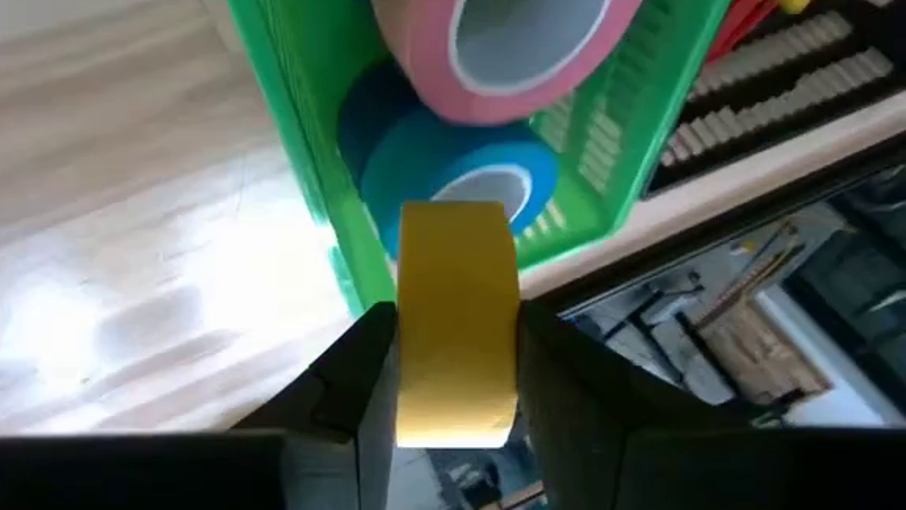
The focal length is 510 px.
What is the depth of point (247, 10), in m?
0.08
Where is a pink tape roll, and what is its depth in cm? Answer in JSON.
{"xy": [495, 46], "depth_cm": 12.7}
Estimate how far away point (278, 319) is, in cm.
28.6
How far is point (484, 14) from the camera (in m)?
0.13
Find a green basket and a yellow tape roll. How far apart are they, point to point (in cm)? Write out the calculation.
Green basket: at (306, 27), depth ≈ 14.7 cm
Yellow tape roll: at (457, 273), depth ≈ 10.3 cm
Offset across the image ≈ 7.9 cm
Depth offset = 14.7 - 10.3 = 4.4 cm
Distance = √(offset across the image² + depth offset²) = √(7.9² + 4.4²) = 9.0 cm
